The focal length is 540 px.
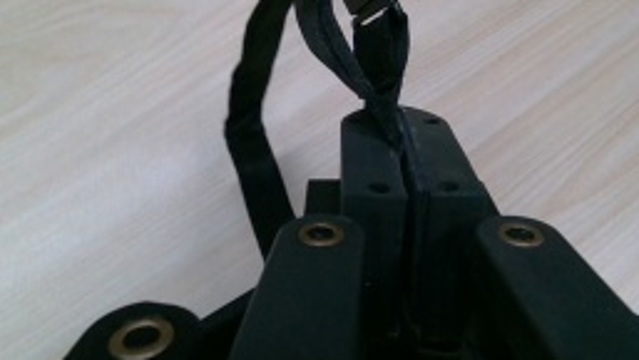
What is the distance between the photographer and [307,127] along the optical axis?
22.7 cm

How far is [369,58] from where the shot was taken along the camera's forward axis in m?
0.110

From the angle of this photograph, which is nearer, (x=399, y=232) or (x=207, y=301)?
(x=399, y=232)

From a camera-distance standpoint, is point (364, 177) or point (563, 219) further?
point (563, 219)

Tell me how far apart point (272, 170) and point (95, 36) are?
0.328ft

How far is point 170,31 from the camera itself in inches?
9.48

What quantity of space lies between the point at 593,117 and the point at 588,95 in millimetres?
12

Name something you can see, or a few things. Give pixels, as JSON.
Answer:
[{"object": "black strap", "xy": [331, 18]}]

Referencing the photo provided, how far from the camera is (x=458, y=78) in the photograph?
0.240 meters

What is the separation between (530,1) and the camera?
0.849 feet

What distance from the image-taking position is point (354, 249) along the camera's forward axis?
75 millimetres

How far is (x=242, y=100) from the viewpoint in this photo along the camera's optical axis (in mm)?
229

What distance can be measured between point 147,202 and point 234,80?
0.061 m

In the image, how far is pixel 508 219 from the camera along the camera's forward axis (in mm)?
80

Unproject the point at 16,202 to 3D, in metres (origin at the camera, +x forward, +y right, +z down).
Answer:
(0.210, -0.113, 0.008)

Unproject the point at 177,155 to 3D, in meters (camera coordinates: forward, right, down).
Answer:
(0.220, -0.056, -0.010)

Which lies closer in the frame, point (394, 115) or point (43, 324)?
point (394, 115)

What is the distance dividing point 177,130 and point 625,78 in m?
0.206
